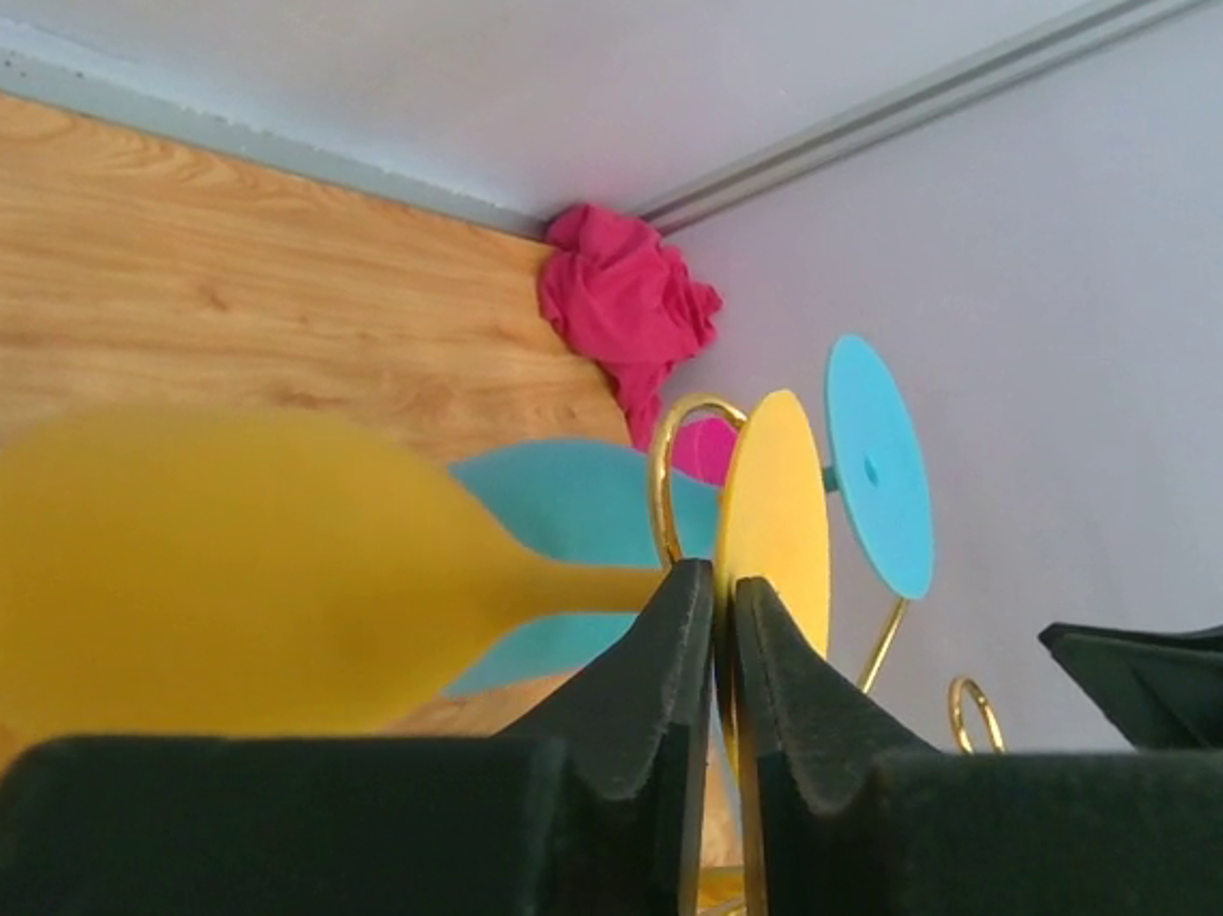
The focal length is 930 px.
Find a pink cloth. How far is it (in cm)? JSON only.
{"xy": [627, 305], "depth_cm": 79.3}
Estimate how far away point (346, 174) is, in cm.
60.9
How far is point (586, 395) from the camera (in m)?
0.794
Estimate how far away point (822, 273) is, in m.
0.830
